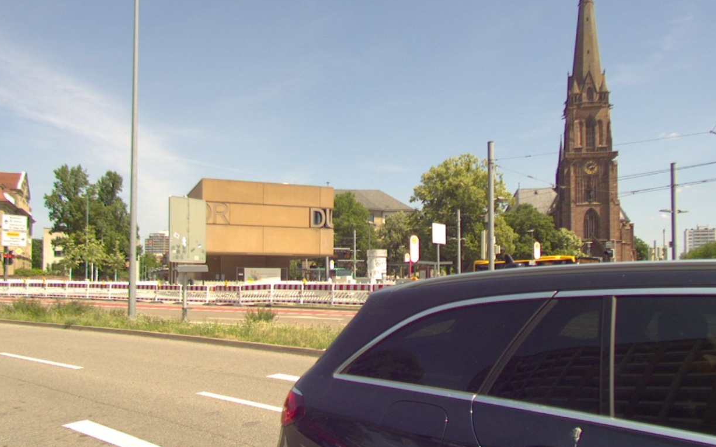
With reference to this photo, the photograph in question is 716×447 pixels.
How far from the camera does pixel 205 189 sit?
123ft

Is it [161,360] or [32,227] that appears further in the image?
[32,227]

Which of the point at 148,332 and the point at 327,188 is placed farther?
the point at 327,188

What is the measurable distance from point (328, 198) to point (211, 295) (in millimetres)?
12377

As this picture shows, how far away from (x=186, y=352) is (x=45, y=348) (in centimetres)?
339

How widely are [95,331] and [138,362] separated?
562 cm

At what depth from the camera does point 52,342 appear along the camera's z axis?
12385 millimetres

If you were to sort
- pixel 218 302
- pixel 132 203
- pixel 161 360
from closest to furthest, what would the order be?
pixel 161 360 → pixel 132 203 → pixel 218 302

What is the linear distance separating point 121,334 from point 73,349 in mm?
2144

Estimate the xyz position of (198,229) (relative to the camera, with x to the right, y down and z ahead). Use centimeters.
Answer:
(-418, 15, 1498)

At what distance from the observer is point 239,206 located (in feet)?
125

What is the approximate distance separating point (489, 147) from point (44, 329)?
729 inches

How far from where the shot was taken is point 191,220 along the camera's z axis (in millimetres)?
14837

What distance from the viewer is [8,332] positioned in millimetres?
14860

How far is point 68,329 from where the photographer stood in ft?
48.9

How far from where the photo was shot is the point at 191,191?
41.5 meters

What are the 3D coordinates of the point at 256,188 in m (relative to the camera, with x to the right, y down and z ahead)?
(-6.94, -2.27, 38.77)

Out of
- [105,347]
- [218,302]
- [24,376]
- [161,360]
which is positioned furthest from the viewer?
[218,302]

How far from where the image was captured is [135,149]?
16.0 m

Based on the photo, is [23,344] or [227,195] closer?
[23,344]

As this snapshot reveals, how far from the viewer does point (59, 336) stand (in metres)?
13.7

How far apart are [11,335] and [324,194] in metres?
27.8

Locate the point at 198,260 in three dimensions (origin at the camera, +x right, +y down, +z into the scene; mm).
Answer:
(-4209, 926, 14947)
